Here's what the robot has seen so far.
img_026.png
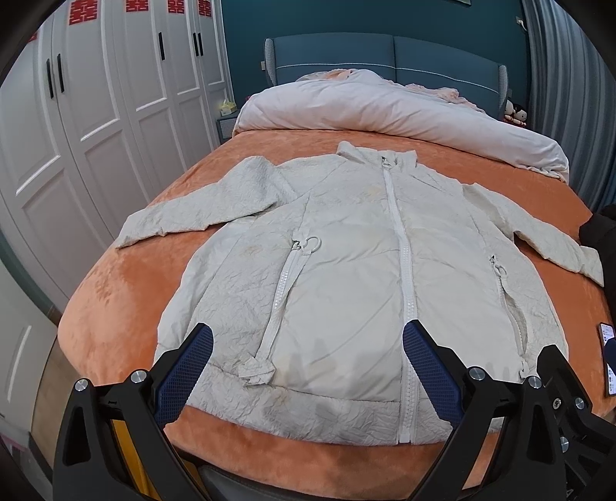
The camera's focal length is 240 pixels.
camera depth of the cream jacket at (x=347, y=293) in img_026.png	259 mm.
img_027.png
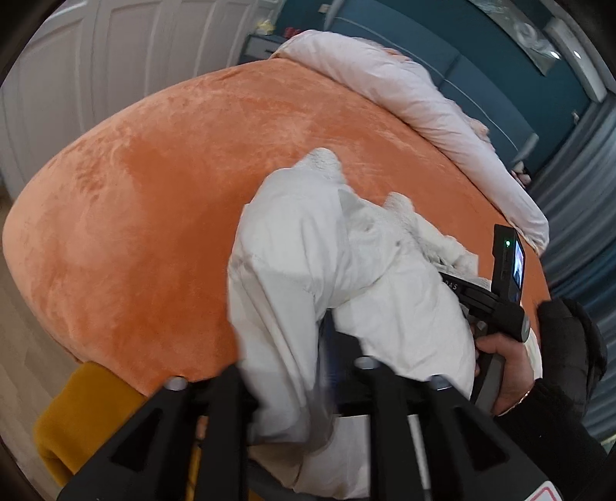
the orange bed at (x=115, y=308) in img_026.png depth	292 mm.
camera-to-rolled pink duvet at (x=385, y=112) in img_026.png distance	776 mm.
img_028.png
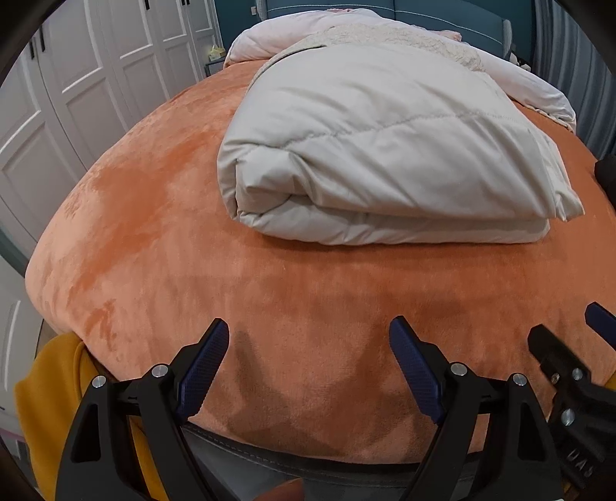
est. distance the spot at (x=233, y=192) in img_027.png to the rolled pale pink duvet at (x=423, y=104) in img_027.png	881 mm.
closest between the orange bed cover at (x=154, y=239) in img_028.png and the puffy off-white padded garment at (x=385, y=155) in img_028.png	The puffy off-white padded garment.
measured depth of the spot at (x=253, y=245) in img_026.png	334 mm.
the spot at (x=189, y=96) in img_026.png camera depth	1224 mm.
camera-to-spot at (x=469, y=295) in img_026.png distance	241 mm.
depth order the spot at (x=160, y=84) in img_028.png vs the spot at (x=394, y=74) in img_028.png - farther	The spot at (x=160, y=84) in img_028.png.
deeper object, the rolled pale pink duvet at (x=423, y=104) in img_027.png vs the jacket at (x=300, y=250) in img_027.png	The rolled pale pink duvet.
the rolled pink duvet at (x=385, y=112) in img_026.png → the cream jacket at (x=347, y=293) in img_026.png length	844 mm.
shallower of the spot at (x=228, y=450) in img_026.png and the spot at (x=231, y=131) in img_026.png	The spot at (x=228, y=450) in img_026.png.
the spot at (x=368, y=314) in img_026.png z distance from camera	238 mm.
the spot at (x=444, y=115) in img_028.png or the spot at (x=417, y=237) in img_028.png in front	The spot at (x=444, y=115) in img_028.png.
